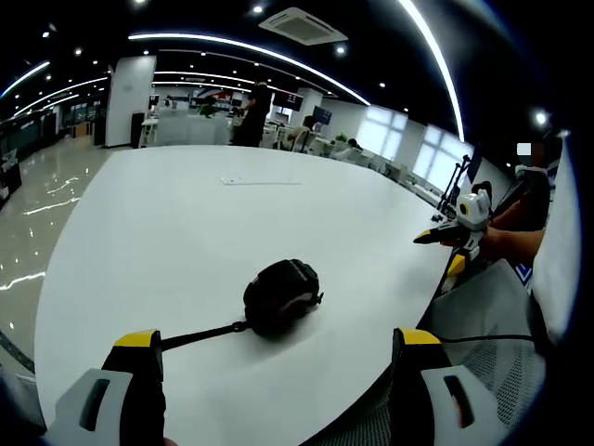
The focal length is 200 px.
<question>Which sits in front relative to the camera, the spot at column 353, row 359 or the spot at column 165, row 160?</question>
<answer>spot at column 353, row 359</answer>
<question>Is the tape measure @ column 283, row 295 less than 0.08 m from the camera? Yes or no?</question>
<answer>no</answer>
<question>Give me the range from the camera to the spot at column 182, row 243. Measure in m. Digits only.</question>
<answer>0.304</answer>
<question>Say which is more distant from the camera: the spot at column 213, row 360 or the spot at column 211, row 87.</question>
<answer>spot at column 211, row 87</answer>
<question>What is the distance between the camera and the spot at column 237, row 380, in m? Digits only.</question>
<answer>0.160</answer>
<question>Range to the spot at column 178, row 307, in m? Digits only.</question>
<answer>0.210</answer>
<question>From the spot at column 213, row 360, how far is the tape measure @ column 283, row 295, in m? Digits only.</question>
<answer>0.109</answer>
